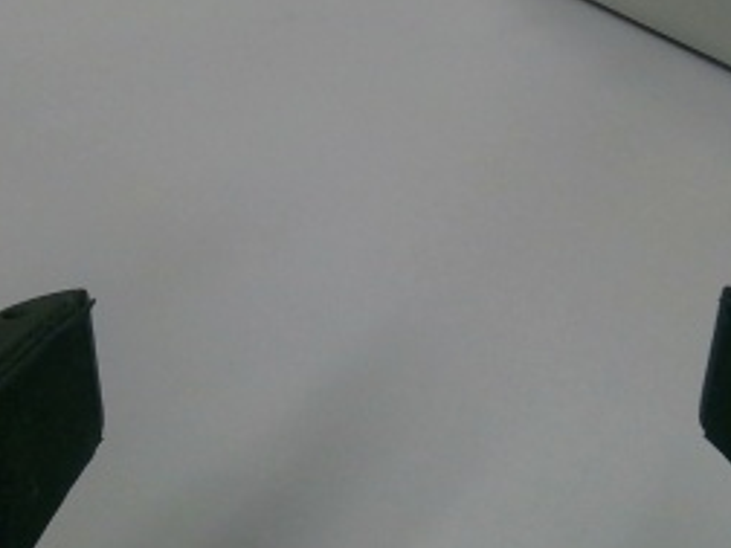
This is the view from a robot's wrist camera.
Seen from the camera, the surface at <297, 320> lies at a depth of 0.194 m.
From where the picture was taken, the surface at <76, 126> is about 0.235 m away.
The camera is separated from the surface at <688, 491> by 0.180 m.
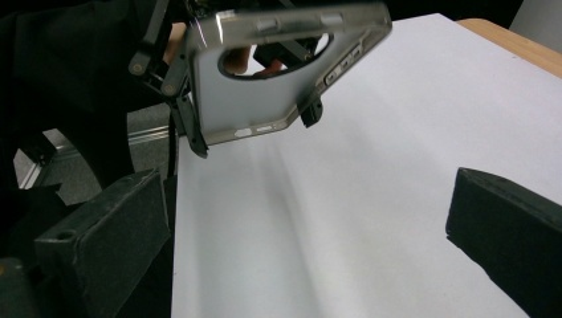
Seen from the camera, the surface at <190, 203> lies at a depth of 0.284 m.
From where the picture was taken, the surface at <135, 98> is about 0.306 m away.
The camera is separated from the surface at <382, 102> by 0.373 m.
